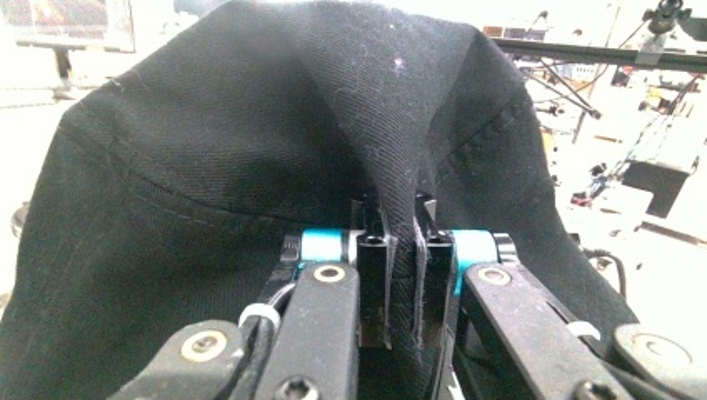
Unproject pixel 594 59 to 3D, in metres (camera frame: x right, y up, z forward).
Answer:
(0.722, 0.416, 1.064)

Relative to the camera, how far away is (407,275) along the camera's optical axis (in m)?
0.089

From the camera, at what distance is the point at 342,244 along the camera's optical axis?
3.51 inches

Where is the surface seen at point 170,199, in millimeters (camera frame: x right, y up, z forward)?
(-68, 0, 135)

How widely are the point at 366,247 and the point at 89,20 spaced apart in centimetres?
188.6

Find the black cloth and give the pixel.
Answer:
(401, 167)

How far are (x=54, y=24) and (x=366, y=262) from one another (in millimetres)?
1846

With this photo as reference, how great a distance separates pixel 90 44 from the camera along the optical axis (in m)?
1.483

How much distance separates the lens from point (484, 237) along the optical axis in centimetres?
8.9

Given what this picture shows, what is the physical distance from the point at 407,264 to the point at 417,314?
1.3cm

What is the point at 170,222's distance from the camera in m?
0.136

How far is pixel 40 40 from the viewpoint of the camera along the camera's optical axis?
1.353m

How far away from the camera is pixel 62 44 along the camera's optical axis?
1409mm

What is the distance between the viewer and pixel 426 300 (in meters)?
0.089
